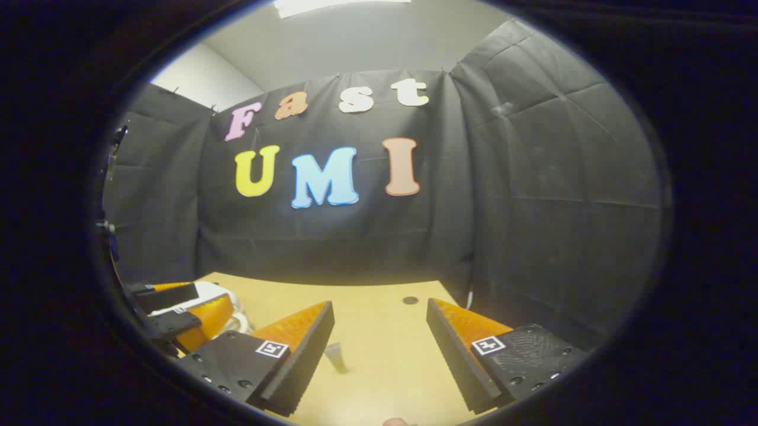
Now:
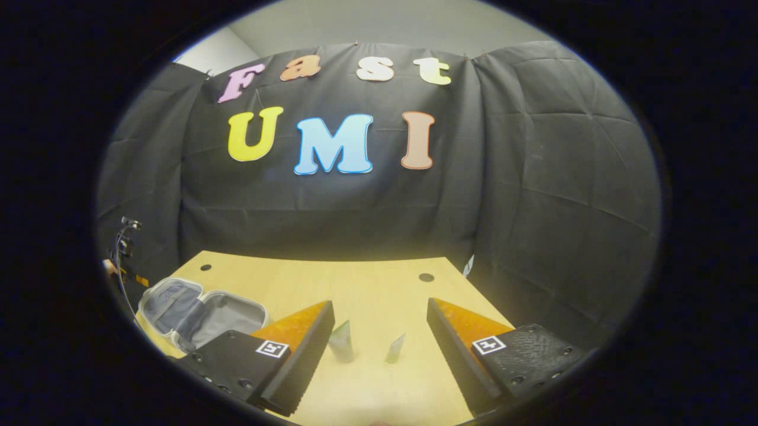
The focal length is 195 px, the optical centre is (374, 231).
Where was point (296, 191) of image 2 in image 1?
[294, 223]
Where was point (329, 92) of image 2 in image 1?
[317, 127]
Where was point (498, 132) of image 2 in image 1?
[482, 144]
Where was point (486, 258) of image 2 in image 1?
[484, 278]
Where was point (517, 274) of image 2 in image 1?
[518, 292]
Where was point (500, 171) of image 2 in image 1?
[488, 185]
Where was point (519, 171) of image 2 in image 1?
[507, 181]
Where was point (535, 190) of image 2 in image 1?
[525, 198]
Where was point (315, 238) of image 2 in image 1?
[314, 265]
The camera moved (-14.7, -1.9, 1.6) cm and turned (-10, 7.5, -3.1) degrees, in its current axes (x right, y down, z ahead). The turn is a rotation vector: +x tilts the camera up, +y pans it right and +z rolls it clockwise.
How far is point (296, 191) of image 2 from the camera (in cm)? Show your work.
Same point in image 1: (294, 223)
Lens distortion: too large to triangulate
Estimated depth ≈ 79.5 cm
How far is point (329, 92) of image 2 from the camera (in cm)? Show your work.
Same point in image 1: (317, 127)
Lens distortion: too large to triangulate
Estimated depth ≈ 64.7 cm
